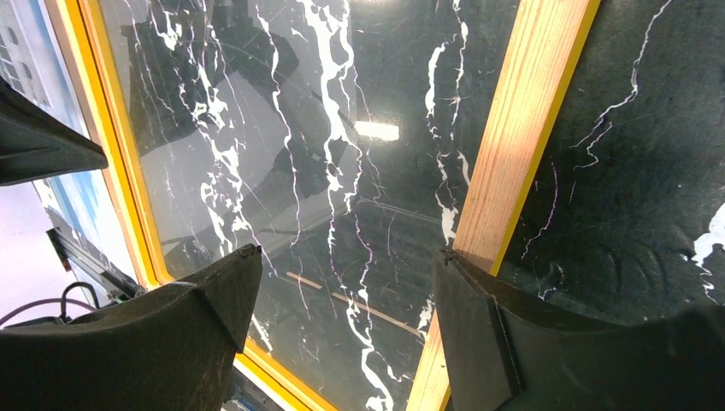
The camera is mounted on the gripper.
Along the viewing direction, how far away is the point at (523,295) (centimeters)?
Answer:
9.2
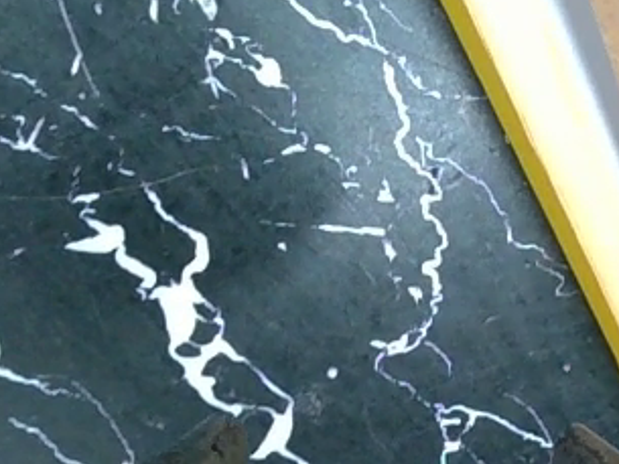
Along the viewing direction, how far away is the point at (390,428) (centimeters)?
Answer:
24.8
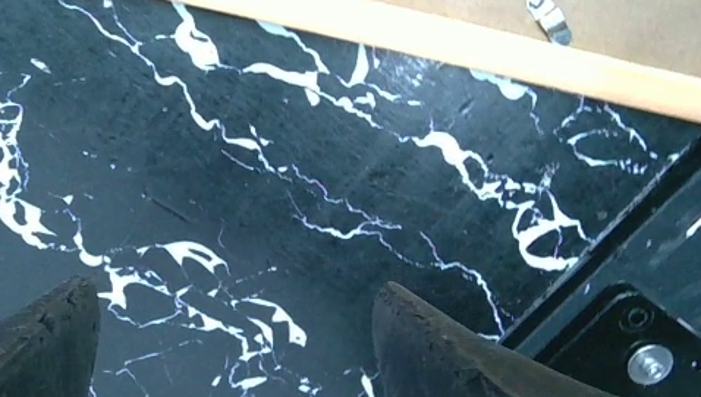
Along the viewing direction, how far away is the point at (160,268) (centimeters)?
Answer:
26.9
